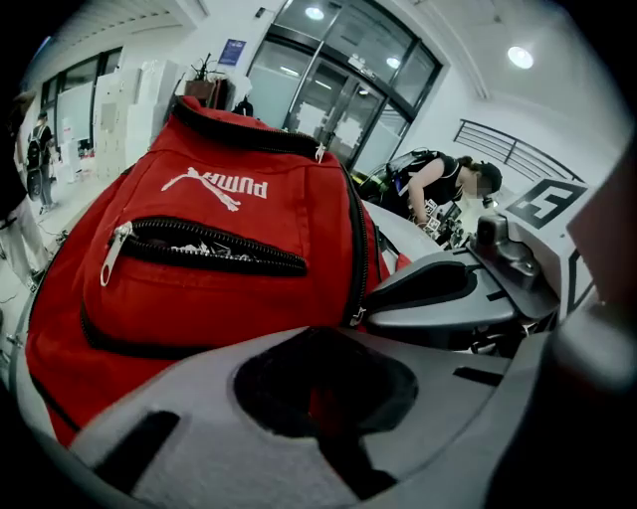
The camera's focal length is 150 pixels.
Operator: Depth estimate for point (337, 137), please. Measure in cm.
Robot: 257.7 cm
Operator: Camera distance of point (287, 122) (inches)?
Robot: 85.2 in
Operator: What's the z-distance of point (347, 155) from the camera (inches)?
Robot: 113.8 in
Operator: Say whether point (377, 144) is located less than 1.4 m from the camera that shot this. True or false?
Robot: False
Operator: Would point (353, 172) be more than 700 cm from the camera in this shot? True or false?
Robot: False
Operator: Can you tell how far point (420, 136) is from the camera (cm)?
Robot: 249.7 cm
